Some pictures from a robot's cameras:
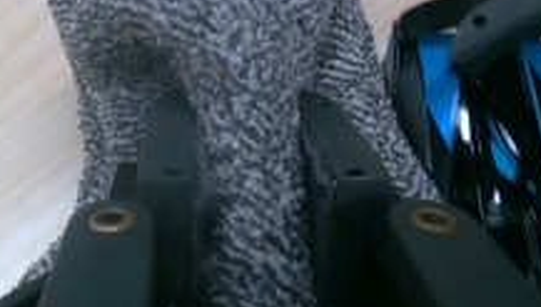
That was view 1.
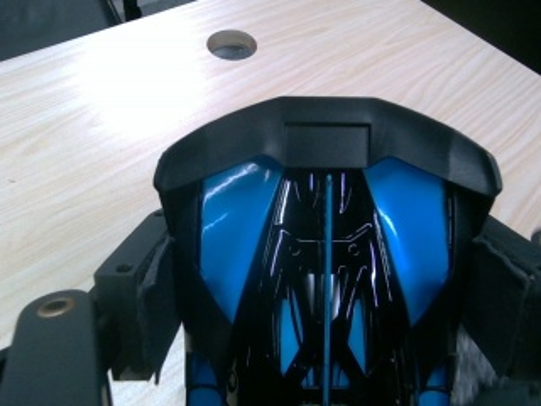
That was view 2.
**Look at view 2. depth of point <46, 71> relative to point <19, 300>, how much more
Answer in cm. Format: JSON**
{"result_cm": 10.3}

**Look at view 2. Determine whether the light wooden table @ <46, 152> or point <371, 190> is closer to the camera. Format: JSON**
{"result": "point <371, 190>"}

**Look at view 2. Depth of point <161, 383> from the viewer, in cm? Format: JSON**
{"result_cm": 20.0}

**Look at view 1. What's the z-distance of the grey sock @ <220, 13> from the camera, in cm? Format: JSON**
{"result_cm": 7.6}

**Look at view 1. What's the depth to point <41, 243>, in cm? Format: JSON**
{"result_cm": 14.6}

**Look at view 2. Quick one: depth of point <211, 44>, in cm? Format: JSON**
{"result_cm": 36.3}

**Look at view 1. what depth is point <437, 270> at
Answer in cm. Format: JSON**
{"result_cm": 6.1}

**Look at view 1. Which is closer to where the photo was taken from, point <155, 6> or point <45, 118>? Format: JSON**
{"result": "point <155, 6>"}

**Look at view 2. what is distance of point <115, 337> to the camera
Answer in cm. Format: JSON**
{"result_cm": 6.8}

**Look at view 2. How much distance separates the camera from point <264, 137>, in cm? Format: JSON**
{"result_cm": 6.9}

